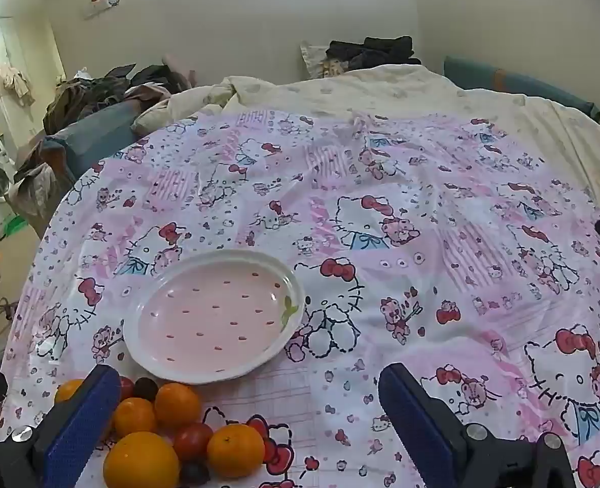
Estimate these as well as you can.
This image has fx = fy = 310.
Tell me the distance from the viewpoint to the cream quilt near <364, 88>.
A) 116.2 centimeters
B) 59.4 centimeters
A)
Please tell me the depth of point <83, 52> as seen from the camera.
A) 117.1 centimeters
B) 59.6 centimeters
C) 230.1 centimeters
A)
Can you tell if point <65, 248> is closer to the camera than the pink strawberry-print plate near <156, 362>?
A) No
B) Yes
A)
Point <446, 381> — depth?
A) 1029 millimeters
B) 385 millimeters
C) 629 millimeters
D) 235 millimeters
D)
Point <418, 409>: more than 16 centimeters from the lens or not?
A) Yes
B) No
B)
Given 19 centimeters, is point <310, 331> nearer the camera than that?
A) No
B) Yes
A)
